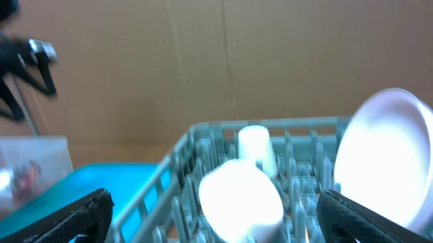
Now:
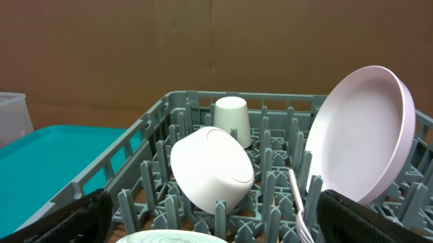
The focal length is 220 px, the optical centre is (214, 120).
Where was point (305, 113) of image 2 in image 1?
[330, 136]
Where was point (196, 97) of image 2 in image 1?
[219, 129]
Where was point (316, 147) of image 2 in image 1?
[346, 173]
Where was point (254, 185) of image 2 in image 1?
[285, 216]
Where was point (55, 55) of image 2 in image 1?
[89, 99]
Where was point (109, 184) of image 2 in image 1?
[143, 223]
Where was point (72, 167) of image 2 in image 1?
hidden
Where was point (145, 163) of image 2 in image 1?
[175, 199]
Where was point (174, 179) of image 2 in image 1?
[204, 214]
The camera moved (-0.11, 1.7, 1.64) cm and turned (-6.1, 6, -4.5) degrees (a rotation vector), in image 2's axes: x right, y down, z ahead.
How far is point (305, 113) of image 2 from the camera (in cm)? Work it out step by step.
In image 1: (330, 136)
Lens distortion: small
Without the rotation = (330, 136) rotated by (6.1, -6, 4.5) degrees = (301, 120)
Shift in y = 120 - 113 = 7 px, too small to triangulate
Estimated depth ≈ 48.5 cm
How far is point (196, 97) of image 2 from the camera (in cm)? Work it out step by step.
In image 1: (219, 129)
Lens distortion: small
Without the rotation = (219, 129) rotated by (6.1, -6, 4.5) degrees = (196, 105)
Shift in y = 105 - 97 = 8 px, too small to triangulate
Estimated depth ≈ 51.7 cm
